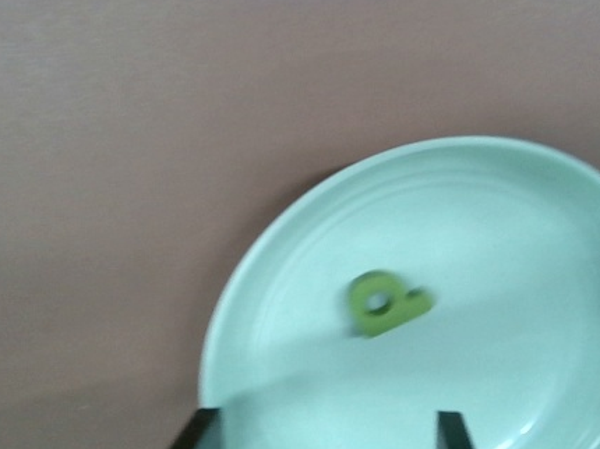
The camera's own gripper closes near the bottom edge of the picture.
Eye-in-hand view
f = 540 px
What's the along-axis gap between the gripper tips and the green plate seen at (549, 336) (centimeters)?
7.7 centimeters
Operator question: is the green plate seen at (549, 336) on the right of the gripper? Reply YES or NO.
YES
